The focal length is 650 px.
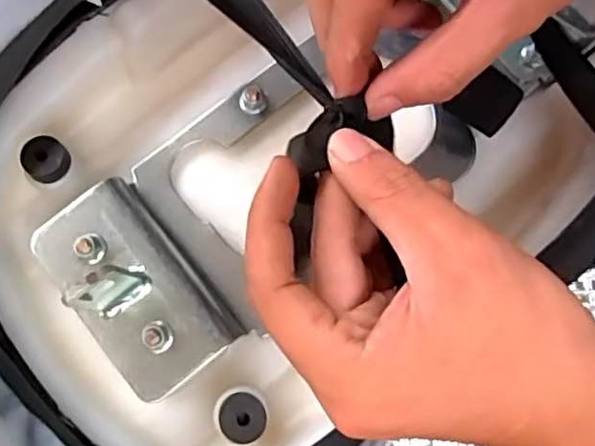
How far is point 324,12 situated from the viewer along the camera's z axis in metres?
0.224

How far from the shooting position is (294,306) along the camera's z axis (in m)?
0.196

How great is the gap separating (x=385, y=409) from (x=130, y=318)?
127 millimetres

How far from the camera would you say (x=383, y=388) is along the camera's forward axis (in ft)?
0.608

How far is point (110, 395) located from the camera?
0.959ft

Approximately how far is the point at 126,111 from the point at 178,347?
4.74 inches

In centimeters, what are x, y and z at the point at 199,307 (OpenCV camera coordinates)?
(-4.1, 3.5, 27.0)

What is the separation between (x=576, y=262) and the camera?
0.851 feet

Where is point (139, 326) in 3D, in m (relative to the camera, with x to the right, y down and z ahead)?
(-0.066, 0.043, 0.269)

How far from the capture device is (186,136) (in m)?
0.307

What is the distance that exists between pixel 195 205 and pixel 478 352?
0.162m

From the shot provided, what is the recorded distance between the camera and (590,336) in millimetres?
188

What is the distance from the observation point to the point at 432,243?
194 millimetres

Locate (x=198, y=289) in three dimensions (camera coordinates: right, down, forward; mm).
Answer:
(-42, 28, 277)

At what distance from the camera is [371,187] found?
205 millimetres

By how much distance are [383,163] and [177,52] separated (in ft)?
0.495

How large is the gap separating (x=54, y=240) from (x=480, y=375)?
0.599 feet
